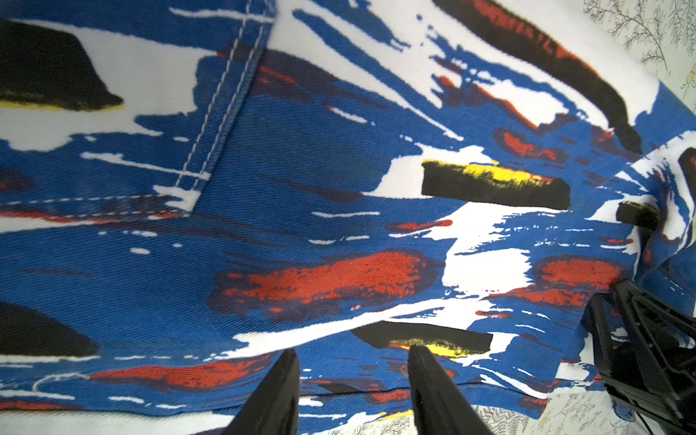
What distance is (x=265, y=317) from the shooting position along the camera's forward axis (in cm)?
13.8

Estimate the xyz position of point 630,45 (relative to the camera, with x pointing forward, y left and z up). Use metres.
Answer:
(0.171, -0.196, 0.115)

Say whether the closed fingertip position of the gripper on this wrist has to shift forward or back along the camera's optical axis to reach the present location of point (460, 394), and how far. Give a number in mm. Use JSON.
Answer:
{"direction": "back", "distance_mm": 27}

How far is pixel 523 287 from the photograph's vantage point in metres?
0.193

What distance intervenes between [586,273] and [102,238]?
331mm

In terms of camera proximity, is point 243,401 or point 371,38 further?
point 243,401

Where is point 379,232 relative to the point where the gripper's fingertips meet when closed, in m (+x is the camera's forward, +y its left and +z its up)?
(0.044, -0.016, 0.043)

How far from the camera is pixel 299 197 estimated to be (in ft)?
0.384

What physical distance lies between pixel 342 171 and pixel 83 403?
16.4cm

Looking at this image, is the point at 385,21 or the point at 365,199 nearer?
the point at 385,21

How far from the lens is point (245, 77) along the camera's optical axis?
9.0 centimetres

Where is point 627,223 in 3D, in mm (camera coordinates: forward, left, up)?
(210, -238, -4)

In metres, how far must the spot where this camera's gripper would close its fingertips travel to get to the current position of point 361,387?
0.109

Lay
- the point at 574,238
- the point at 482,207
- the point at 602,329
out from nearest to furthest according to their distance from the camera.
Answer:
the point at 482,207 < the point at 574,238 < the point at 602,329

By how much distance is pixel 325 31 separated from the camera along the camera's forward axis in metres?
0.094

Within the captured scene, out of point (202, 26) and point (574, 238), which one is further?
point (574, 238)

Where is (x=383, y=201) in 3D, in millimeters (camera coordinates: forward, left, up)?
(132, -17, 9)

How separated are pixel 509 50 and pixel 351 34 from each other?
7.4cm

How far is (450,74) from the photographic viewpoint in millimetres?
110

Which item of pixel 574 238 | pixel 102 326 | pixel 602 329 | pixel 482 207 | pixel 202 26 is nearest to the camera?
pixel 202 26

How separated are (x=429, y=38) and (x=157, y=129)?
11.3 centimetres

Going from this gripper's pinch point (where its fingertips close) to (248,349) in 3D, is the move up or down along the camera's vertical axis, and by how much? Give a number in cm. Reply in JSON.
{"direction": "down", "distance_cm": 2.0}

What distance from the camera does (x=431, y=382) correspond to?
0.240 feet

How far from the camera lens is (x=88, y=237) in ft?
0.309

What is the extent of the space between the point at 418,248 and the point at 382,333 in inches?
2.51

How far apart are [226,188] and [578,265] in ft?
0.891

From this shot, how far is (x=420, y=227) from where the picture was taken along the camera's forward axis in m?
0.143
